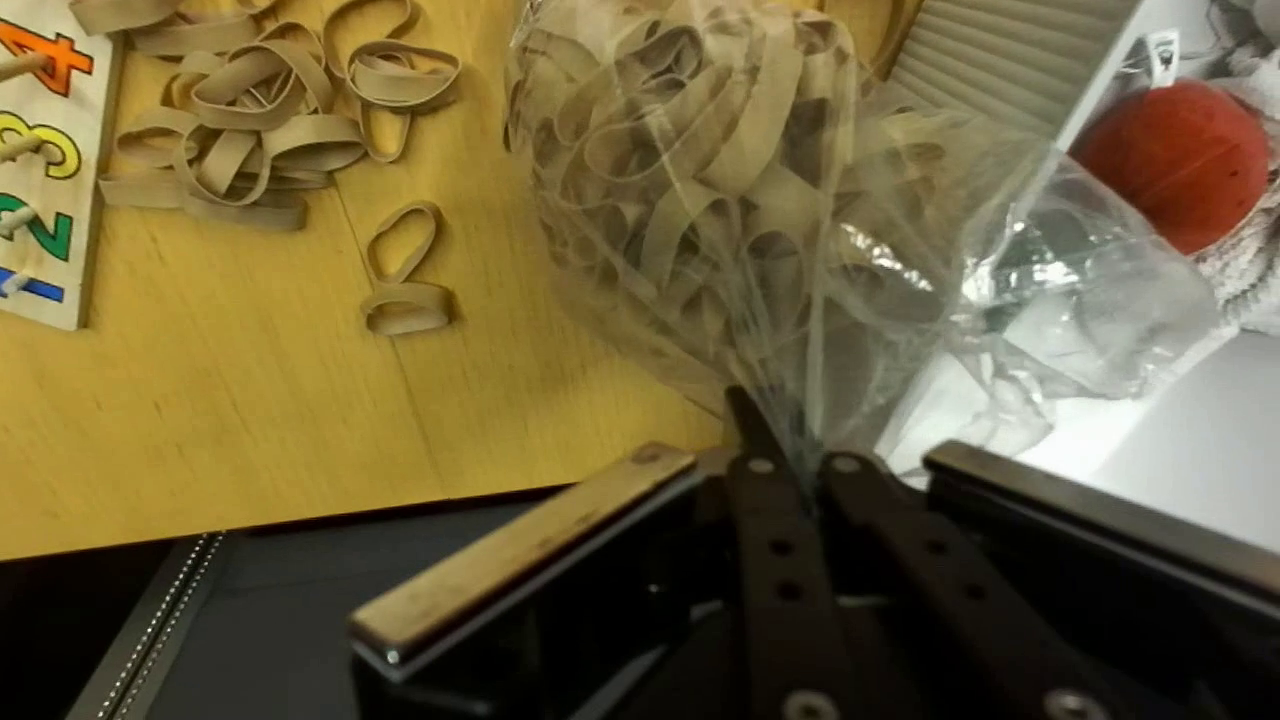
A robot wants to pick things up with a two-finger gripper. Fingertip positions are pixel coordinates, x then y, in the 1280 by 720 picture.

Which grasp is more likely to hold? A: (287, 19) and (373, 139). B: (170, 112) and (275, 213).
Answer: B

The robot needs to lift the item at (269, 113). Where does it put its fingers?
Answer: [[221, 55], [277, 211]]

